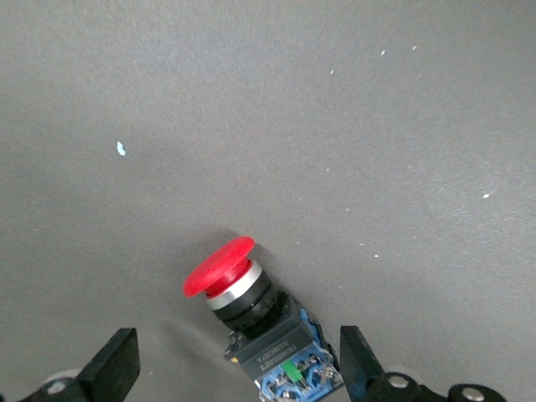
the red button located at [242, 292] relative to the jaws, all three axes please 0.002 m right / 0.032 m up / 0.014 m back
